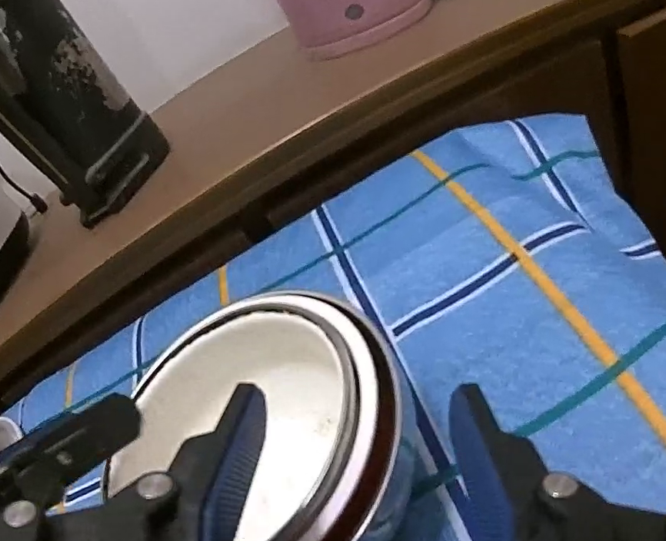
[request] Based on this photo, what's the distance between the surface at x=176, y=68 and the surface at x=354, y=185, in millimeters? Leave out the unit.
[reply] 448
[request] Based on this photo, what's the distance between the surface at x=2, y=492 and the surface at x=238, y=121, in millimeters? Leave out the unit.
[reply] 364
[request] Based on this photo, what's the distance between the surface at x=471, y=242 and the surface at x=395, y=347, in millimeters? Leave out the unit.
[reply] 69
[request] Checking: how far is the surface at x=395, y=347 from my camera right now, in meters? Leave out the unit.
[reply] 0.216
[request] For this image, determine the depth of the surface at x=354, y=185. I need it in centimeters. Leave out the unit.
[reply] 33.0
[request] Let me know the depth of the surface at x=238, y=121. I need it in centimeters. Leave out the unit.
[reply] 39.9
